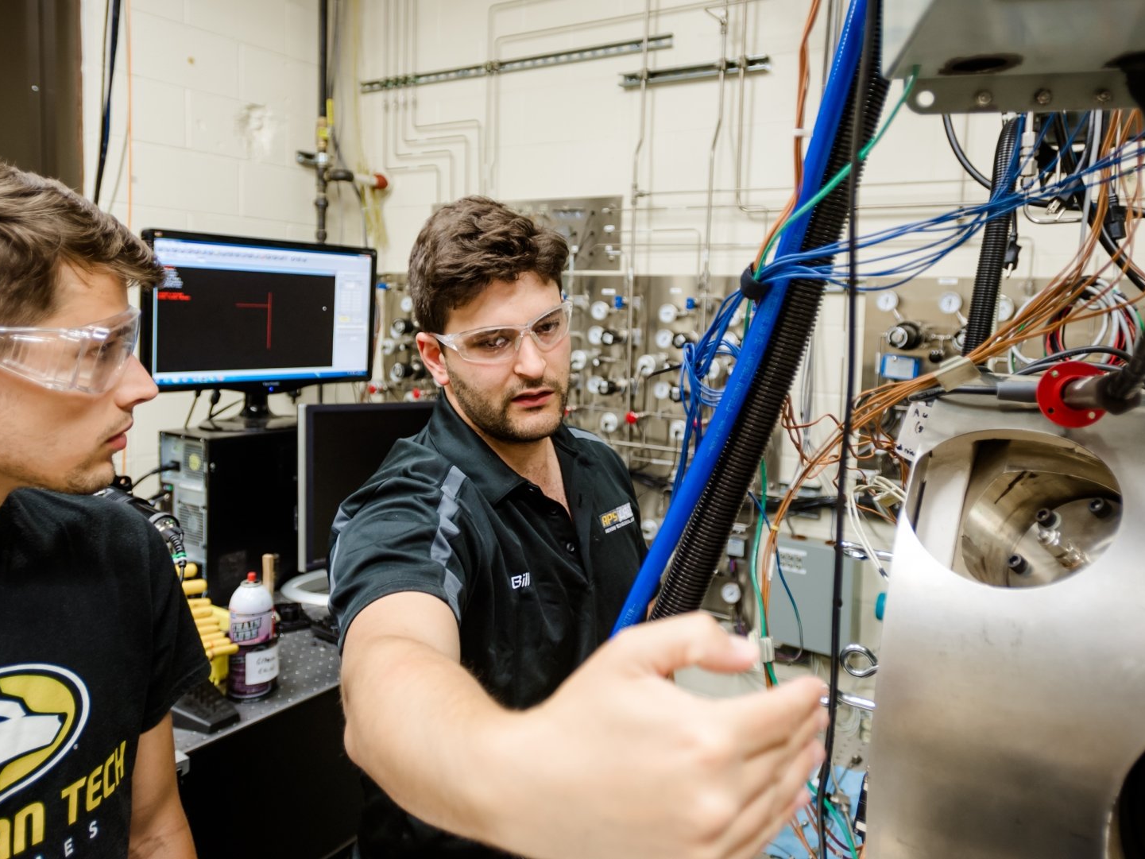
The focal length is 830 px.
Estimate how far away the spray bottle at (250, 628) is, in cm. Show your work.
Endpoints: (253, 572), (253, 699)
Real size ≈ 25.0 cm
Size in pixels = 699 − 572 = 127 px
Depth = focal length × real size / size in pixels = 830 × 25.0 / 127 = 163.4 cm
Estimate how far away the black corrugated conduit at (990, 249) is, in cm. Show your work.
Endpoints: (1016, 116), (975, 349)
Real size ≈ 37.7 cm
Size in pixels = √((1016 − 975)² + (349 − 116)²) = 237 px
Depth = focal length × real size / size in pixels = 830 × 37.7 / 237 = 132.0 cm
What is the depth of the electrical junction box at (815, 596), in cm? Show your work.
Endpoints: (814, 540), (814, 652)
Real size ≈ 32.8 cm
Size in pixels = 652 − 540 = 112 px
Depth = focal length × real size / size in pixels = 830 × 32.8 / 112 = 243.1 cm
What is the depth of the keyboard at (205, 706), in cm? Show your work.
Endpoints: (171, 711), (238, 711)
Real size ≈ 12.7 cm
Size in pixels = 238 − 171 = 67 px
Depth = focal length × real size / size in pixels = 830 × 12.7 / 67 = 157.3 cm
